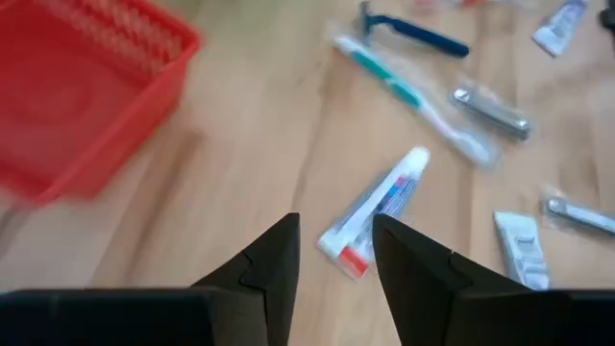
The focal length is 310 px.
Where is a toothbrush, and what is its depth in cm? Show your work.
Pixel: (471, 142)
Edges: (334, 40), (495, 160)
Size in pixels = sqrt((495 - 334)**2 + (160 - 40)**2) = 201 px
Actual size ~ 17.4 cm
Depth = focal length * actual size / size in pixels = 310 * 17.4 / 201 = 26.8 cm
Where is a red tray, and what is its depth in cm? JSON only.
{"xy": [97, 53], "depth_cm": 19.2}
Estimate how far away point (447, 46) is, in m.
0.29
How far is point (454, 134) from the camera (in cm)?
25.5
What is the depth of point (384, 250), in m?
0.09
